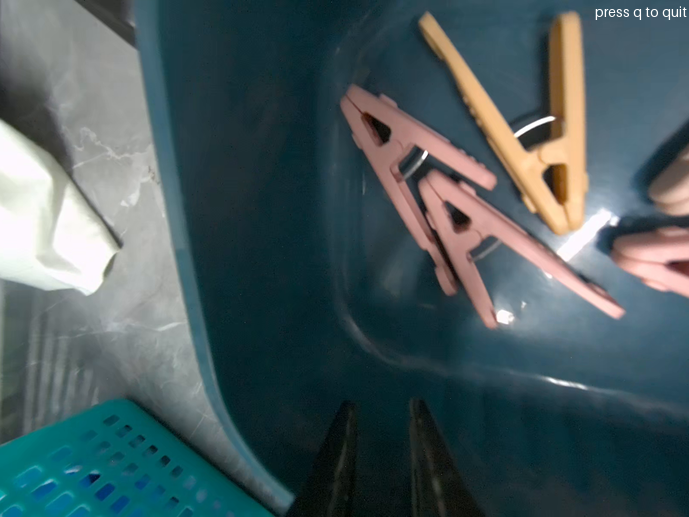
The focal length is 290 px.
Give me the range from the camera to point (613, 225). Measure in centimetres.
8.7
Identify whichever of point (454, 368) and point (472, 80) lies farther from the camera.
point (454, 368)
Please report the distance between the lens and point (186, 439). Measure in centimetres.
22.4
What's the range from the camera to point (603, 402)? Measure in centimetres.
10.4
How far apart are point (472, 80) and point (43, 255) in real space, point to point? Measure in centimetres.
22.5
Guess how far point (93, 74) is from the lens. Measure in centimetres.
15.4
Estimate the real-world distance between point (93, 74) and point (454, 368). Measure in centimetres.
21.5
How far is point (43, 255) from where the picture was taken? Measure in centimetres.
17.5
